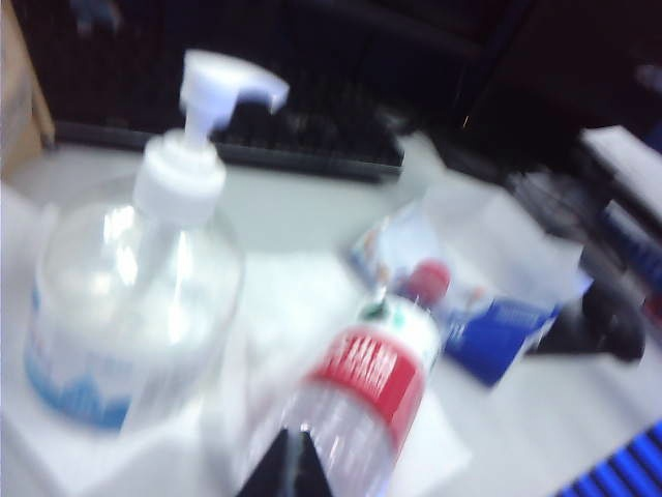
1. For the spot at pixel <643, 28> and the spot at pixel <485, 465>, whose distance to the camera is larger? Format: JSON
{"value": "spot at pixel <643, 28>"}
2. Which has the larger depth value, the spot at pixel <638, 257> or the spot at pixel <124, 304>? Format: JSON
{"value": "spot at pixel <638, 257>"}
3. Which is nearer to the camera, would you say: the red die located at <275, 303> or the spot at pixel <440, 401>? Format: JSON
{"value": null}
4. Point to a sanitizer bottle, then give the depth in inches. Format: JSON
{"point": [136, 290], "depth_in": 7.0}
